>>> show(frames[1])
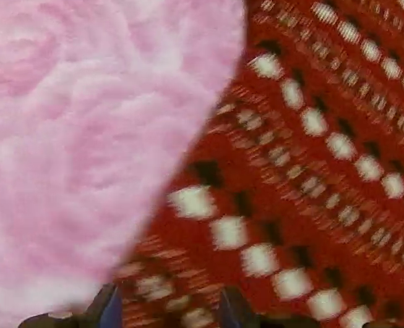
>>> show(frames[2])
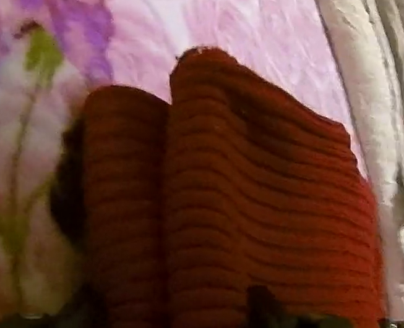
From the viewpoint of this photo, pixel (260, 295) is 12 cm away.
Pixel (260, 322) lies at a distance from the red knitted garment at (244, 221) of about 4 cm.
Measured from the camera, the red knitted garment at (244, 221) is 15 cm away.
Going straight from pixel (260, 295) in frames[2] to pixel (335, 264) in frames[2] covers 5 cm.
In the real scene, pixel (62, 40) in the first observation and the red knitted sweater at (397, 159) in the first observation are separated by 23 cm, point to point.
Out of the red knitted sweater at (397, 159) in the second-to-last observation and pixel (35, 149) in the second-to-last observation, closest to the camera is pixel (35, 149) in the second-to-last observation.
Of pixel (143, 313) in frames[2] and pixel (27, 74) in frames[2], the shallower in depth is pixel (143, 313) in frames[2].
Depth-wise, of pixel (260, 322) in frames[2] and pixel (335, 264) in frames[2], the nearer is pixel (260, 322) in frames[2].
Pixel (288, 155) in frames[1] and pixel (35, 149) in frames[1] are 14 cm apart.
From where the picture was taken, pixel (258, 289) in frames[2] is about 13 cm away.
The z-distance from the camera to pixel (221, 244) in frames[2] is 13 cm.
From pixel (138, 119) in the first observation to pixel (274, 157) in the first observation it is 8 cm.
